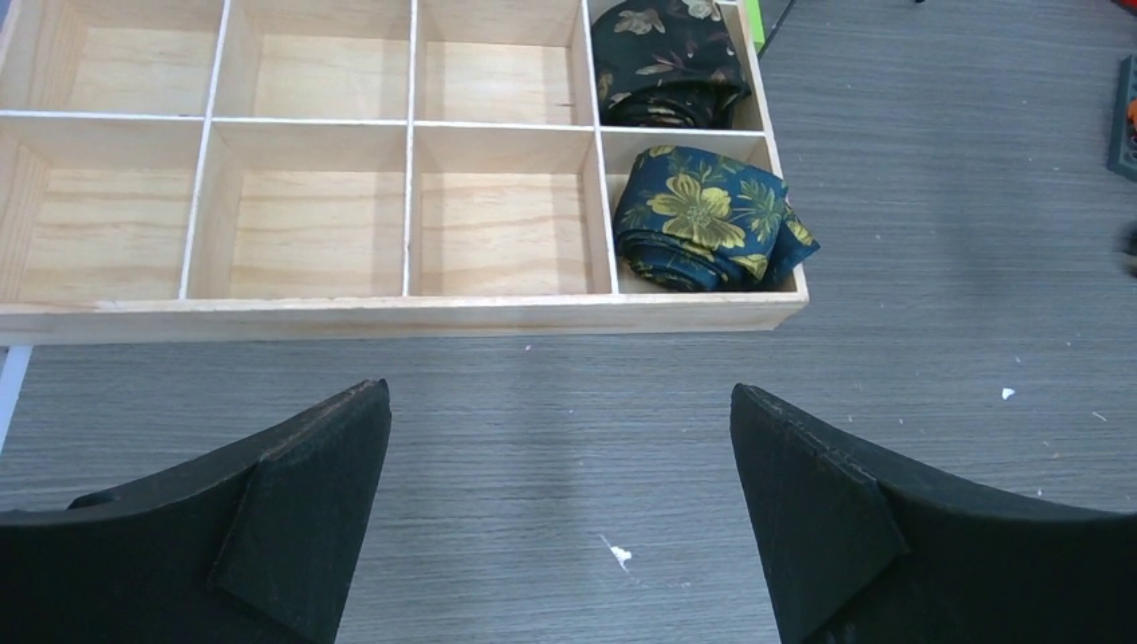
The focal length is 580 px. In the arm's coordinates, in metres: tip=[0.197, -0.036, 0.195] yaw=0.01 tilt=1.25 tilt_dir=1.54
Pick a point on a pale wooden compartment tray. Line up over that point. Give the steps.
Pale wooden compartment tray: pixel (302, 168)
Where the gripper would land: (519, 478)
Gap right in the image ≈ -0.141 m
Gap up in the image ≈ 0.183 m
Image right, in the arm's axes = (cos(yaw), sin(yaw)) = (cos(0.01), sin(0.01)) = (1.000, 0.010)
Image up, in the arm's axes = (-sin(yaw), cos(yaw)) = (-0.010, 1.000)
Move = gap right × image right + gap up × image up = -0.141 × (1.000, 0.010) + 0.183 × (-0.010, 1.000) = (-0.143, 0.182) m
Goal = tip + move = (0.197, -0.036) + (-0.143, 0.182) = (0.054, 0.146) m
Distance to move = √((-0.143)² + 0.182²) = 0.231 m
Already lined up (within 0.02 m)? 0.231 ≥ 0.02, so no
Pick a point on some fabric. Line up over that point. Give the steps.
Fabric: pixel (712, 235)
Where the gripper would land: (519, 478)
Gap right in the image ≈ 0.093 m
Gap up in the image ≈ 0.117 m
Image right, in the arm's axes = (cos(yaw), sin(yaw)) = (cos(0.01), sin(0.01)) = (1.000, 0.010)
Image up, in the arm's axes = (-sin(yaw), cos(yaw)) = (-0.010, 1.000)
Move = gap right × image right + gap up × image up = 0.093 × (1.000, 0.010) + 0.117 × (-0.010, 1.000) = (0.092, 0.118) m
Goal = tip + move = (0.197, -0.036) + (0.092, 0.118) = (0.289, 0.082) m
Distance to move = √(0.092² + 0.118²) = 0.150 m
Already lined up (within 0.02 m)? 0.150 ≥ 0.02, so no
